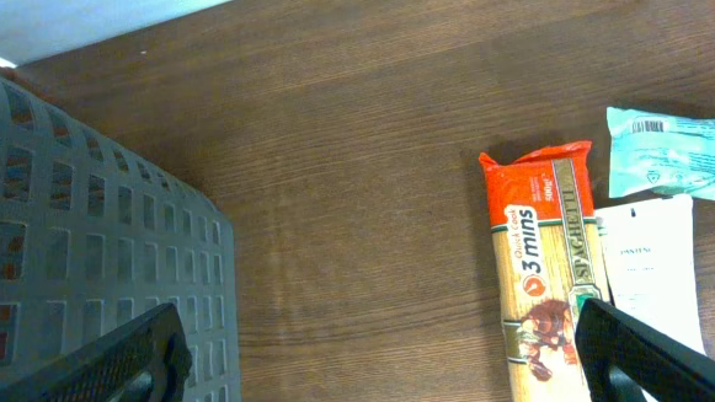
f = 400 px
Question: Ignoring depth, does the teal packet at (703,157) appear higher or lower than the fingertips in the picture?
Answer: Higher

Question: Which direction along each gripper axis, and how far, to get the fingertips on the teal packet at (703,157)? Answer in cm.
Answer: 25.6 to the right / 4.9 down / 22.2 forward

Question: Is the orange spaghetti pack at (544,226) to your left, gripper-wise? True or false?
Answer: False

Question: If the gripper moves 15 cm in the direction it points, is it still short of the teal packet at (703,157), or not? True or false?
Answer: True

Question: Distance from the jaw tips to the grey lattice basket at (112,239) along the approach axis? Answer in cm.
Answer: 12.2

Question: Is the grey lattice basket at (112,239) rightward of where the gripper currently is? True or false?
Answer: False

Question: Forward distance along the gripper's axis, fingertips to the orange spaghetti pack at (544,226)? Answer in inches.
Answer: 8.0

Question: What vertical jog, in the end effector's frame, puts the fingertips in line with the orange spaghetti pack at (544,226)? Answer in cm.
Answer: 10.1 down

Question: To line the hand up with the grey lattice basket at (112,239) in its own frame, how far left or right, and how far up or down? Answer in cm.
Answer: 15.7 to the left / 5.9 down

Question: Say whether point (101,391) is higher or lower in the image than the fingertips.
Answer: Lower

